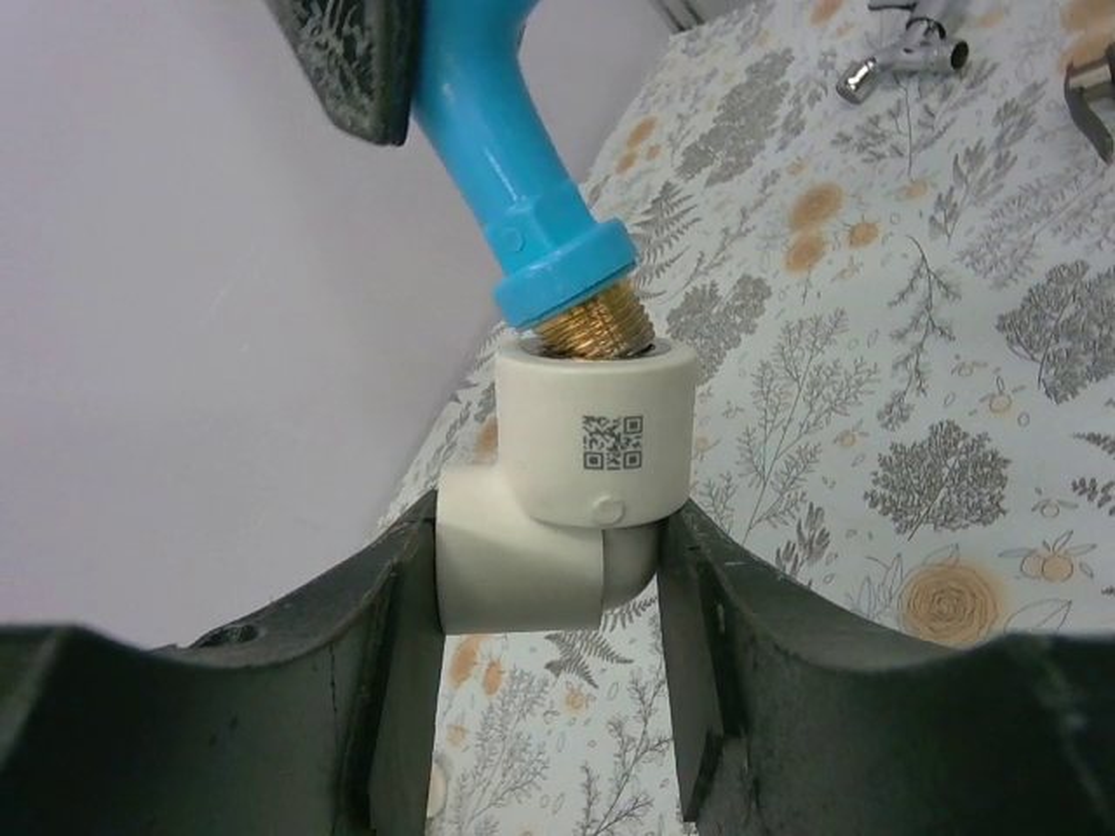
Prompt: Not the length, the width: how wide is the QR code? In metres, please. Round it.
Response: 0.01 m

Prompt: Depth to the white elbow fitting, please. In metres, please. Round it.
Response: 0.12 m

